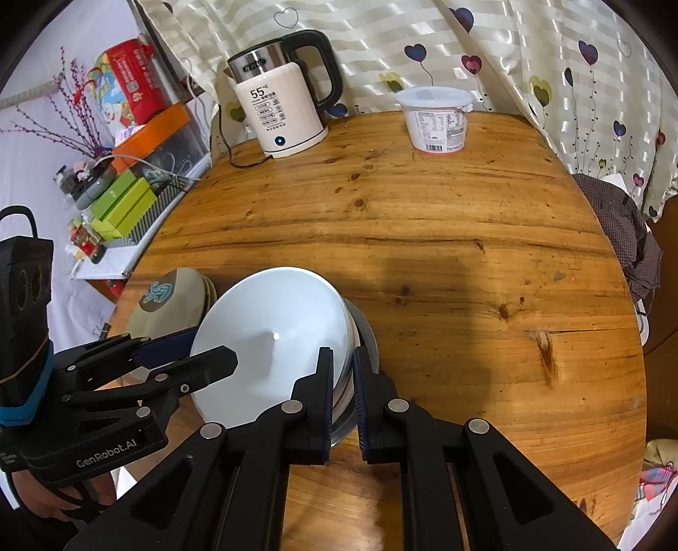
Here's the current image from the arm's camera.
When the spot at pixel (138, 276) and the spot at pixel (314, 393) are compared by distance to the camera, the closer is the spot at pixel (314, 393).
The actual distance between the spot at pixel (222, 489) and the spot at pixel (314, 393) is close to 5 cm.
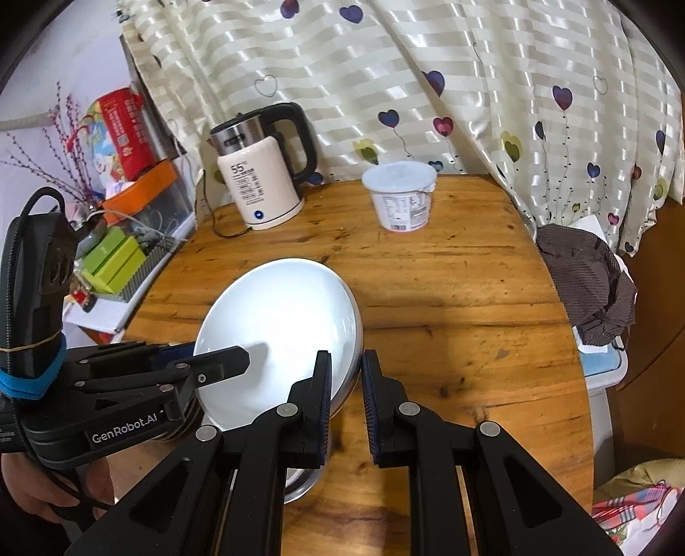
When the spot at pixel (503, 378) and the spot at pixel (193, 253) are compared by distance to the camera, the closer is the spot at pixel (503, 378).
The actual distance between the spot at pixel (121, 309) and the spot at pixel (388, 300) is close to 64 cm.
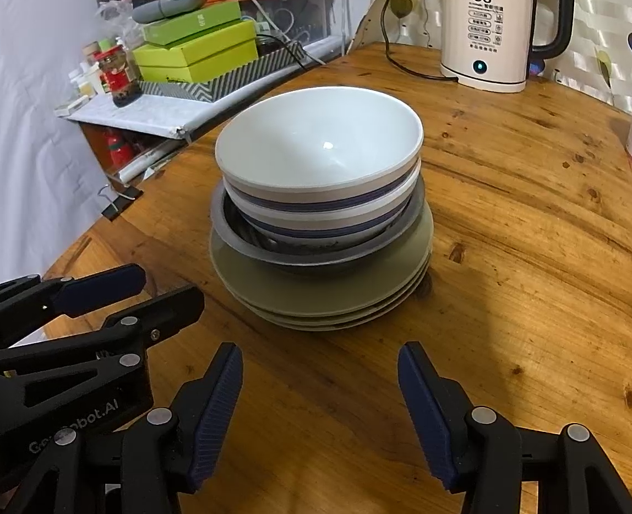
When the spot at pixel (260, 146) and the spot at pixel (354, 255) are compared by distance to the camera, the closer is the spot at pixel (354, 255).
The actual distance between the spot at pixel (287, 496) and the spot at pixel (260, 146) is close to 20 cm.
